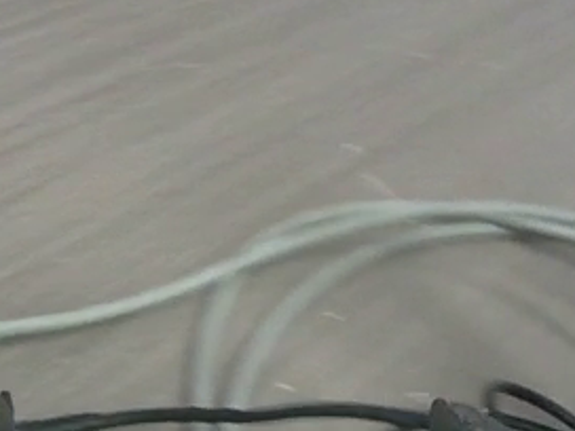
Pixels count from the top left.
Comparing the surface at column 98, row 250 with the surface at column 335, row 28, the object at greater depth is the surface at column 335, row 28.
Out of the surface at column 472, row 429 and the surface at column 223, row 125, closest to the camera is the surface at column 472, row 429.
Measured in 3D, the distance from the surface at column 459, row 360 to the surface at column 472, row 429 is 0.282 metres.
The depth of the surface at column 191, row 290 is 0.373 metres.
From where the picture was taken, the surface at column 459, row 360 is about 0.401 metres away.
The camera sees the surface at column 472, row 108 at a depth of 0.516 metres.
